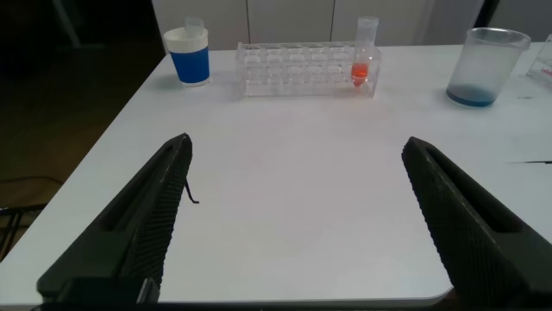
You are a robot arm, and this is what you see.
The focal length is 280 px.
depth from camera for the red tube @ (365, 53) 45.5 cm, roughly.
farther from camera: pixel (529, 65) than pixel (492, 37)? yes
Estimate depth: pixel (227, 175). 35.1 cm, roughly.
